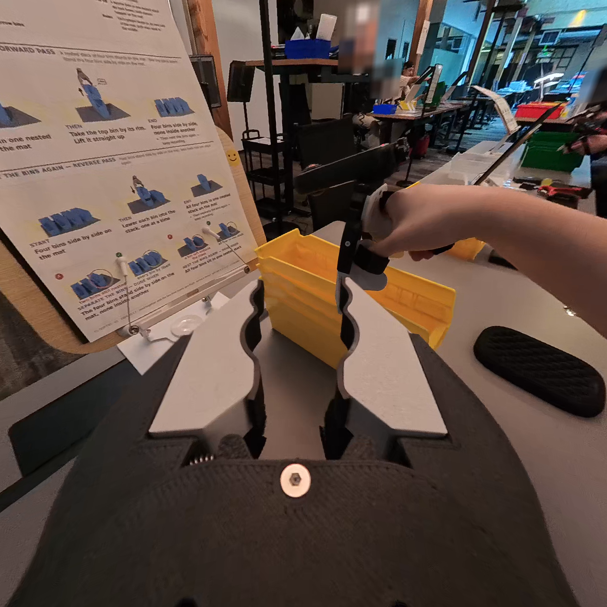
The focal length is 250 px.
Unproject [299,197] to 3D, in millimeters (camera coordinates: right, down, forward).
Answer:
(-52, -1298, 3116)

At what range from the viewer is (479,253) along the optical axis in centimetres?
82.0

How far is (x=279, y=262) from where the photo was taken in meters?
0.381

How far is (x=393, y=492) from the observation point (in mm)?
49

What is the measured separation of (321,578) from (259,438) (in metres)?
0.361

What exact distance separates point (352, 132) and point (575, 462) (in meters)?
1.306

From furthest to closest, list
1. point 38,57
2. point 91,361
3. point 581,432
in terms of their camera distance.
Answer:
point 91,361, point 581,432, point 38,57

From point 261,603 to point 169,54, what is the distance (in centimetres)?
50.6

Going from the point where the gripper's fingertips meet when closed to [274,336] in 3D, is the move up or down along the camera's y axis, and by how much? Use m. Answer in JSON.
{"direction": "down", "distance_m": 0.080}

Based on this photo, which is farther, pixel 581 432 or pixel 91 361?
pixel 91 361

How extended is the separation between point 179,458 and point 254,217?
0.451 metres

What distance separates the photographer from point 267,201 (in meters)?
2.732

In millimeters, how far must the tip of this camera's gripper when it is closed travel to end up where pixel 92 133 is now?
328

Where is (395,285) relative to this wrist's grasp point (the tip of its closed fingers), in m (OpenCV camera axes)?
(0.139, -0.012, 0.230)

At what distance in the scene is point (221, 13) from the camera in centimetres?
374.6

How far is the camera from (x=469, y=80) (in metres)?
4.931

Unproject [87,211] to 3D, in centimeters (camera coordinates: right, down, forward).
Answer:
(-25.0, -10.7, 29.4)

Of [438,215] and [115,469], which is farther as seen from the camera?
[438,215]

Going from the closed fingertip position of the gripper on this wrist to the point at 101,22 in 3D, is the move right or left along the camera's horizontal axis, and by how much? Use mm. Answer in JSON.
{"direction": "left", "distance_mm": 226}

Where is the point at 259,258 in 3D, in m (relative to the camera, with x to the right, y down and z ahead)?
(-0.071, -0.073, 0.412)

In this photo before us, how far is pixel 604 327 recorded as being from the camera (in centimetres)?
22.0

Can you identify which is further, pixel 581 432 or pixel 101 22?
pixel 581 432

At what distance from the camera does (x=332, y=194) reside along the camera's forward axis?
3.595 feet

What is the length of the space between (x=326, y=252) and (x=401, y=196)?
7.83 inches

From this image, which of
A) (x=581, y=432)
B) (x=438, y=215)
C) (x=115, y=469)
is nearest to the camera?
(x=115, y=469)

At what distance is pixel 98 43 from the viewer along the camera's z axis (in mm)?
285

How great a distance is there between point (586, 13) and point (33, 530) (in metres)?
8.149
